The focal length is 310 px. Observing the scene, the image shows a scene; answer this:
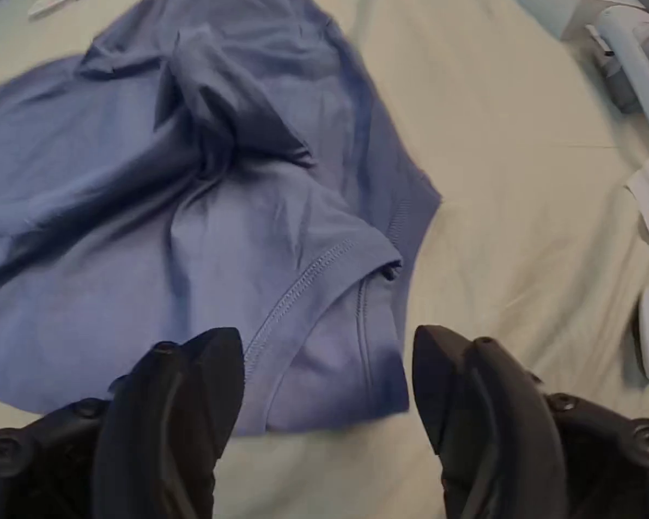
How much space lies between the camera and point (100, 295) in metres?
0.15

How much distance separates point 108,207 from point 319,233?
13.2 centimetres

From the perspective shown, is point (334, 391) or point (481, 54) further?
point (481, 54)

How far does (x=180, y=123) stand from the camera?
15.1 cm

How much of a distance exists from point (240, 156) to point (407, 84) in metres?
0.12

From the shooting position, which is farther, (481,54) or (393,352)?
(481,54)

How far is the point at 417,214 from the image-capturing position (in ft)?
0.49

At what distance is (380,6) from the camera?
0.21 metres

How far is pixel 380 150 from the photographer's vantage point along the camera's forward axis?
157 millimetres

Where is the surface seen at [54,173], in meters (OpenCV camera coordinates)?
(-0.201, -0.053, 0.167)

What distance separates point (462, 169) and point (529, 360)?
0.11 m

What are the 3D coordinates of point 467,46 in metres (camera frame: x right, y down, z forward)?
(0.120, -0.170, 0.195)

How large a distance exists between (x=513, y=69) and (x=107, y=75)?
1.115 feet

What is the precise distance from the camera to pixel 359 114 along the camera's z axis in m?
0.17

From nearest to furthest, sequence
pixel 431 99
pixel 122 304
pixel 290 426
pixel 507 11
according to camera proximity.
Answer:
pixel 290 426, pixel 122 304, pixel 431 99, pixel 507 11

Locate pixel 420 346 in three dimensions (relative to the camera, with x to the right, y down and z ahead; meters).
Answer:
(0.036, 0.034, 0.112)

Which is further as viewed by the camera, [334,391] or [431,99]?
[431,99]

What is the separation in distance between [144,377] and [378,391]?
0.10 meters

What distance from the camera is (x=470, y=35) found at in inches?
7.84

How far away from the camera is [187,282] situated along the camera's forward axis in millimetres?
152

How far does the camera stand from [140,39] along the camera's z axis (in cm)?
18.1

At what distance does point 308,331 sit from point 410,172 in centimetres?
9.5

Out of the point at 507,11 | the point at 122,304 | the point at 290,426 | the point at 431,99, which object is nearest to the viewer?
the point at 290,426
